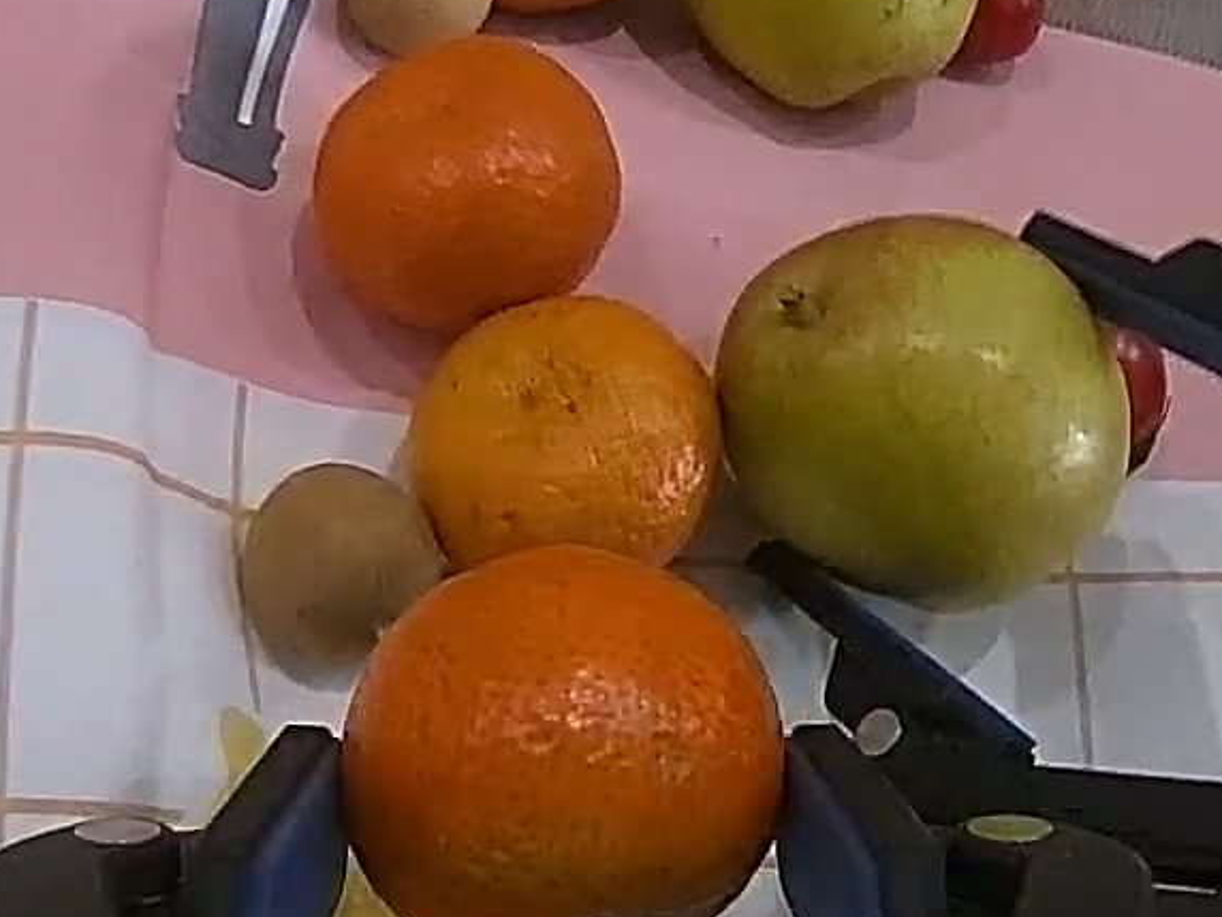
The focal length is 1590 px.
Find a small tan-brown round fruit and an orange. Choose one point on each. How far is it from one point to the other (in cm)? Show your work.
Small tan-brown round fruit: at (338, 546), depth: about 21.4 cm
Orange: at (565, 738), depth: about 12.6 cm
Difference in the image plane: about 3.2 cm
Depth difference = 21.4 - 12.6 = 8.8 cm
Total distance = sqrt(difference in the image plane^2 + depth difference^2) = sqrt(3.2^2 + 8.8^2) = 9.4 cm
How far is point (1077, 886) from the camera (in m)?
0.092
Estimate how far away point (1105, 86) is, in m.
0.349
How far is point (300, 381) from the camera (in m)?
0.244
